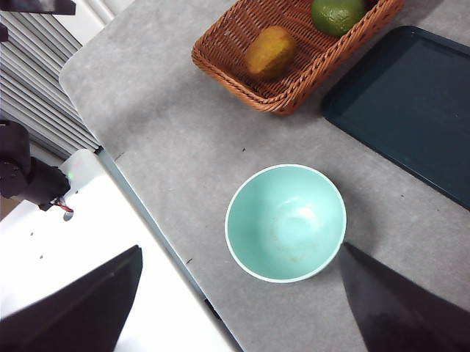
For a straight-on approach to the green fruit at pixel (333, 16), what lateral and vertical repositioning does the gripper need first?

right: 11.4 cm; up: 10.6 cm

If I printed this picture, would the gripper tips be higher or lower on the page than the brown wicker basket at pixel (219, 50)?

lower

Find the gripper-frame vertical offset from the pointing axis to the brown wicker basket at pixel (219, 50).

up: 6.6 cm

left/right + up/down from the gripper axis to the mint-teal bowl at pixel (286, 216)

right: 5.2 cm; down: 10.8 cm

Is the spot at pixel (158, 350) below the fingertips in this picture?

yes

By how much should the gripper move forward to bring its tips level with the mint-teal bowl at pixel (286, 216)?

22.9 cm

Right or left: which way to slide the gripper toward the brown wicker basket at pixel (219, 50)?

left

